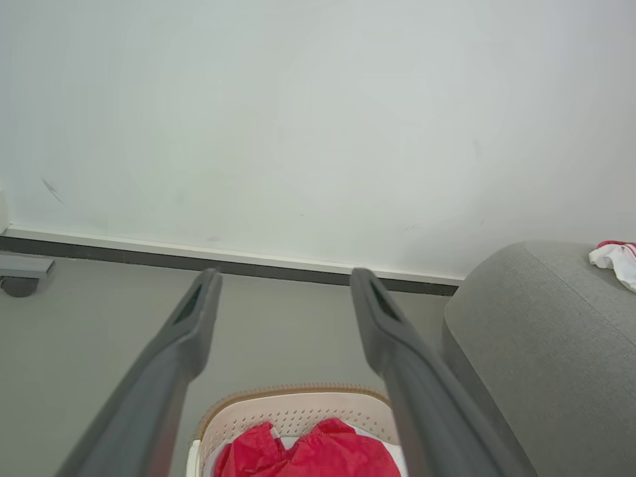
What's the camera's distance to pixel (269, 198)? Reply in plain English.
Seen from the camera, pixel (269, 198) lies at a depth of 0.732 m.
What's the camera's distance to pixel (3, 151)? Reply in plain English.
Seen from the camera, pixel (3, 151) lies at a depth of 0.559 m.
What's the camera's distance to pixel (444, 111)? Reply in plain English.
Seen from the camera, pixel (444, 111) lies at a depth of 0.703 m.
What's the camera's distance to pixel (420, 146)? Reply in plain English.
Seen from the camera, pixel (420, 146) lies at a depth of 0.735 m.
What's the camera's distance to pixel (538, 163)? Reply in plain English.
Seen from the camera, pixel (538, 163) lies at a depth of 0.815 m.
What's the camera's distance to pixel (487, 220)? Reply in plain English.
Seen from the camera, pixel (487, 220) lies at a depth of 0.887 m.
